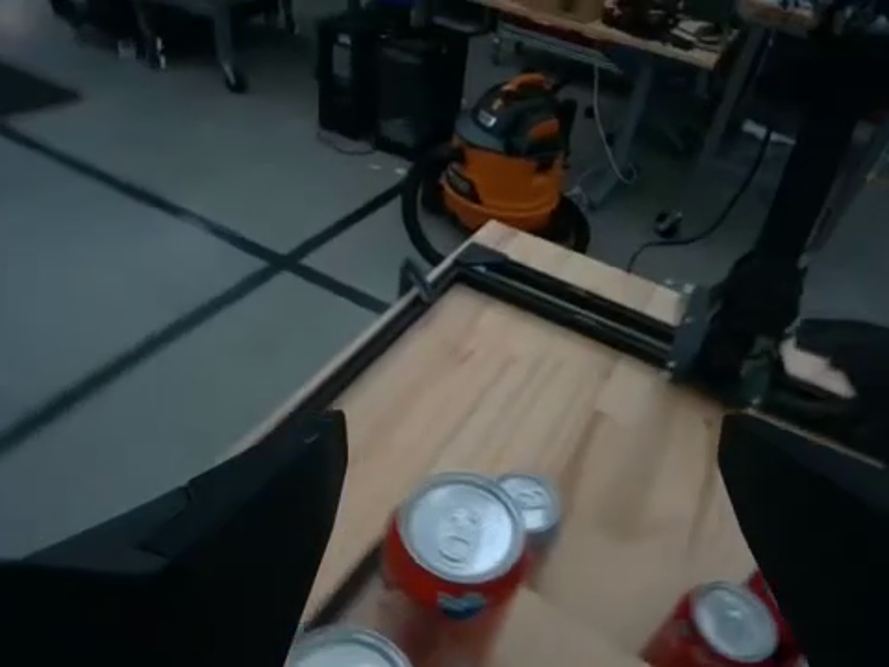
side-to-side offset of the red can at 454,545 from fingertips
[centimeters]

2.3 to the left

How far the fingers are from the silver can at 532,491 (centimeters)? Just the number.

35.2

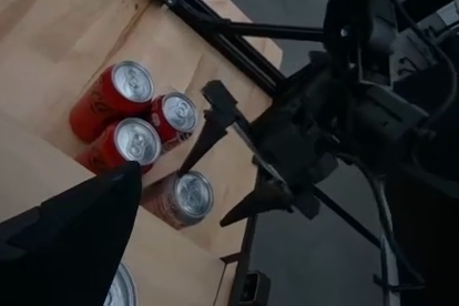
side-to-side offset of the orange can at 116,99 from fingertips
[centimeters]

14.3 to the left

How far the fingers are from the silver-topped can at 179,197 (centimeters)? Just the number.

29.9

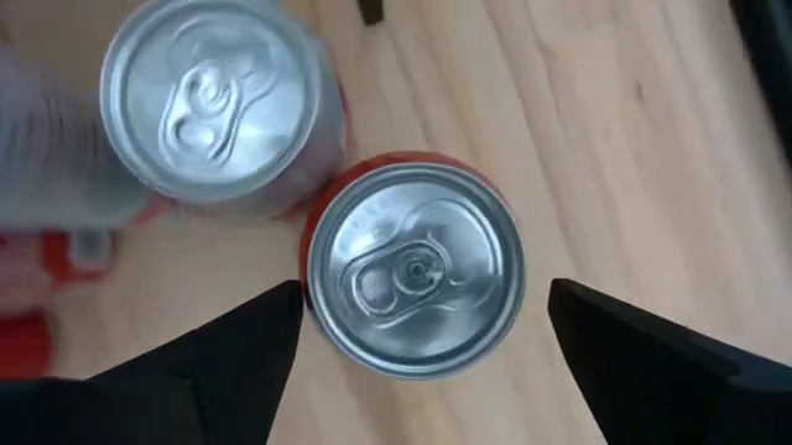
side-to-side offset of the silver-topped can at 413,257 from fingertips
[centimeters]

0.5 to the left

